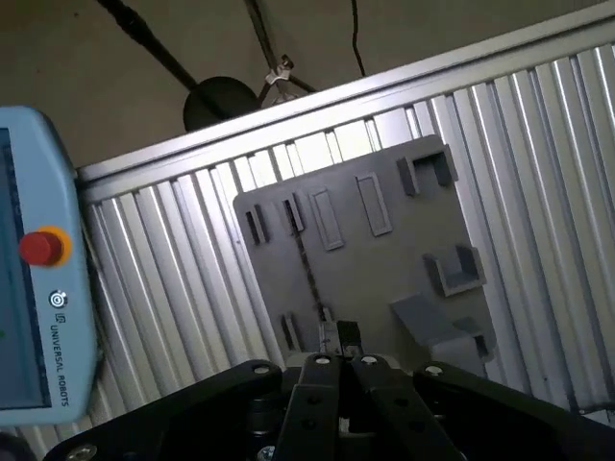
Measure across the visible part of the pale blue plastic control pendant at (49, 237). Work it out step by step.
Actual span ≈ 28.1 cm
Opposite edges: (49, 122), (49, 424)
Span in the image = 424 − 122 = 302 px
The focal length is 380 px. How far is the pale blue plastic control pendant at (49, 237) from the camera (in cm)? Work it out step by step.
Distance from the camera = focal length × actual span ÷ span in the image = 380 × 28.1 ÷ 302 = 35.4 cm
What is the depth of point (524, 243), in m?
0.367
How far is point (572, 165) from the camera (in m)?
0.359
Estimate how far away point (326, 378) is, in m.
0.106
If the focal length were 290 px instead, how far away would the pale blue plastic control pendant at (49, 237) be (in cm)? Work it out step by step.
Distance from the camera = focal length × actual span ÷ span in the image = 290 × 28.1 ÷ 302 = 27.0 cm
